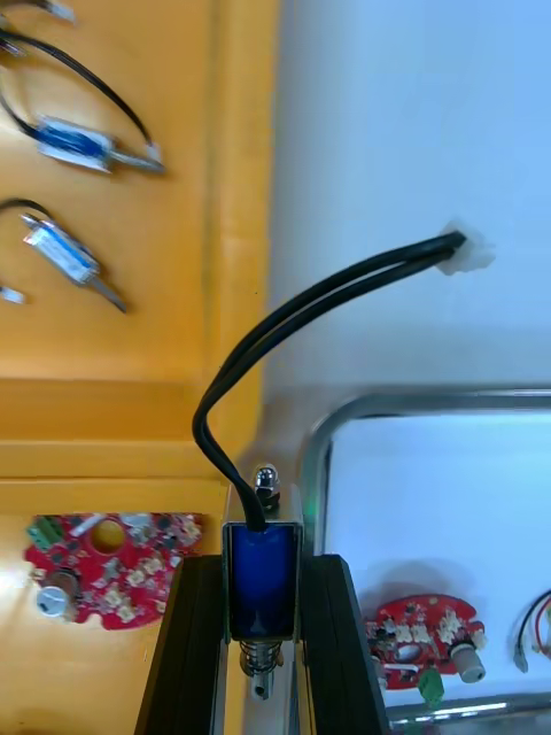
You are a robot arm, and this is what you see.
From where the picture was taken, the spot at pixel (352, 92) is about 0.217 meters away.
In camera coordinates, the spot at pixel (370, 428) has a depth of 0.254 meters.
Between the spot at pixel (258, 51) and the spot at pixel (370, 428), the distance is 0.188 meters.
When the spot at pixel (258, 51) and the spot at pixel (172, 524) are compared by camera distance, the farther is the spot at pixel (172, 524).
